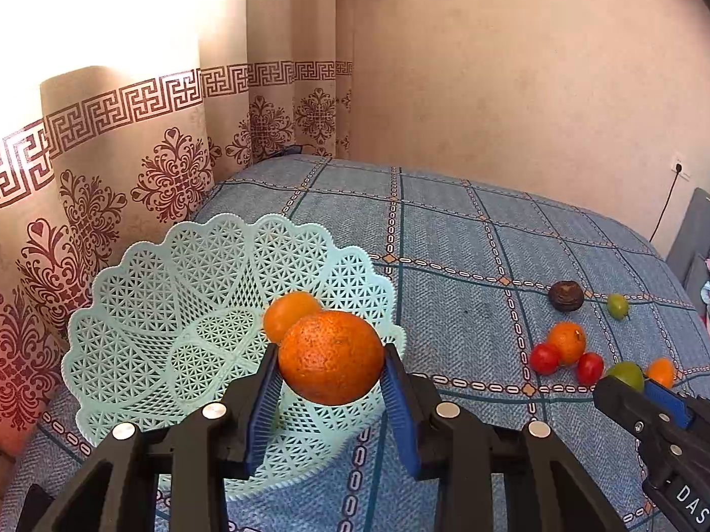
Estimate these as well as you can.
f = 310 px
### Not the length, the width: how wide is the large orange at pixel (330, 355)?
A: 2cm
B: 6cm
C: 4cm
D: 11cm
C

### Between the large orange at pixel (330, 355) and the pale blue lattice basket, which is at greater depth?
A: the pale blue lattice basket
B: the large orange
A

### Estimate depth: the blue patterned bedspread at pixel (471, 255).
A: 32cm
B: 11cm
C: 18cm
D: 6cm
A

